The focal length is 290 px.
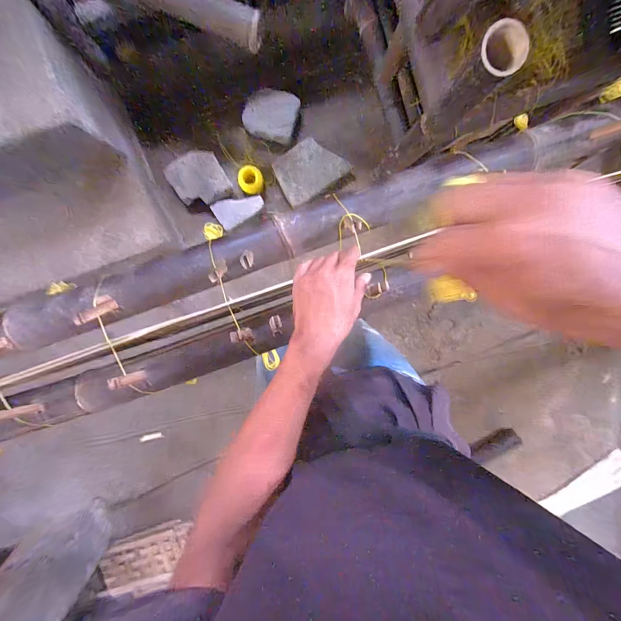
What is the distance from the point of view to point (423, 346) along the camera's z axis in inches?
55.38

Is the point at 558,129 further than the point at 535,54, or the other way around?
the point at 535,54

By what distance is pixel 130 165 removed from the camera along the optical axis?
100.8cm

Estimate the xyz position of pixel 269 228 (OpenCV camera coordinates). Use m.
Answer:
(-0.056, -0.110, 0.388)

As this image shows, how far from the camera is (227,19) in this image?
935mm

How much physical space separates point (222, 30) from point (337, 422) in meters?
1.25

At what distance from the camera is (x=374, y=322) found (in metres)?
1.32

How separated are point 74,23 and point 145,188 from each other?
17.07 inches

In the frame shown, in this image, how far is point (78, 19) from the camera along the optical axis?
778 mm

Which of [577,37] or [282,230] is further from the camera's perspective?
[577,37]

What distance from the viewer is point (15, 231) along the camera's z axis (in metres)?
0.91

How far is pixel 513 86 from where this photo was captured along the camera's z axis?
790mm

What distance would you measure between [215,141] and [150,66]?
271 mm

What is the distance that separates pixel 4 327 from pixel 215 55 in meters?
1.08

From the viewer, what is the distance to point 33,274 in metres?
1.01

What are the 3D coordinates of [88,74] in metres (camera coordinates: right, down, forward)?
(-0.655, -0.695, 0.851)

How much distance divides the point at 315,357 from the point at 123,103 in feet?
3.73

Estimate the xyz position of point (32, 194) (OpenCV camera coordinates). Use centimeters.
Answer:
(-88.0, -36.7, 91.4)

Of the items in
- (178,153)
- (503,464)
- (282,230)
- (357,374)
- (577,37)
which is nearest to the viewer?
(282,230)

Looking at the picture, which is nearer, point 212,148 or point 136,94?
point 136,94

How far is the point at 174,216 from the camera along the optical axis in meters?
1.16

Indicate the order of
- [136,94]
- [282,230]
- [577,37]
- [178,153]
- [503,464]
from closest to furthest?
[282,230], [577,37], [136,94], [178,153], [503,464]

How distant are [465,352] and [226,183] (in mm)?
1319
